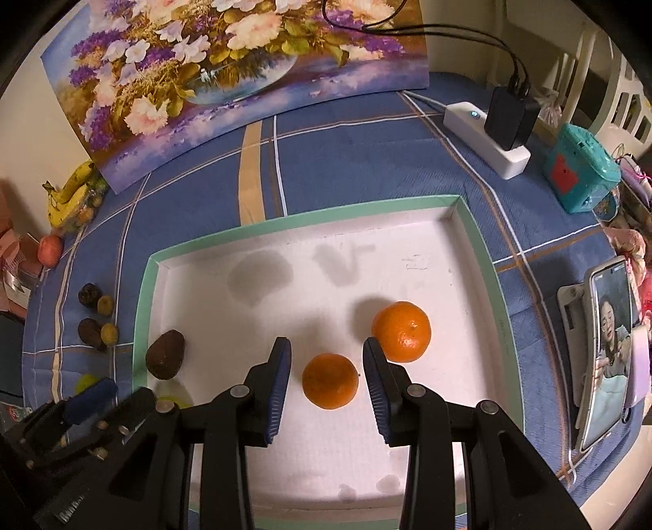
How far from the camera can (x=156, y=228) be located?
0.835 ft

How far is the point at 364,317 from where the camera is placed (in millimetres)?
177

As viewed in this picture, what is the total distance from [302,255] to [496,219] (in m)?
0.180

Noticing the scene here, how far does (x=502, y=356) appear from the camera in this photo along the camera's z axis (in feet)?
0.437

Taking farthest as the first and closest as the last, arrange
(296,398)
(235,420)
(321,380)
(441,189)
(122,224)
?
(122,224)
(441,189)
(296,398)
(321,380)
(235,420)

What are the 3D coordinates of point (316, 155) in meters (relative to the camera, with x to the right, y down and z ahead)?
(-0.009, -0.133, 0.245)

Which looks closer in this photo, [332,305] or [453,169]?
[332,305]

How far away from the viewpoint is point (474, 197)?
194mm

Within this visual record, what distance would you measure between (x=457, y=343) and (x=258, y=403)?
144mm

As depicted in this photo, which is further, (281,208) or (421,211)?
(281,208)

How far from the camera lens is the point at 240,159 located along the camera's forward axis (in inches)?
10.57

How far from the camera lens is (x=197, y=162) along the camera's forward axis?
294 millimetres

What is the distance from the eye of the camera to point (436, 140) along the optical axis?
23.5 centimetres

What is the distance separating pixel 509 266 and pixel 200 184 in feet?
1.123

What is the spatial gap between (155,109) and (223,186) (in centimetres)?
20.6

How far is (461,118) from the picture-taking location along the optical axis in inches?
8.46

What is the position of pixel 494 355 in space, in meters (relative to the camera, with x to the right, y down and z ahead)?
(0.121, 0.054, 0.142)

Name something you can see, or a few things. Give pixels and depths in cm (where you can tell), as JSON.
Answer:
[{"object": "flower painting", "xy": [228, 77], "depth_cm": 24.1}, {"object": "stand", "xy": [571, 333]}, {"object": "charger", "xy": [511, 120], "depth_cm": 15.2}, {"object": "teal box", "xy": [580, 173]}, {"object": "brown avocado", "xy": [164, 354], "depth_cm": 16.3}]
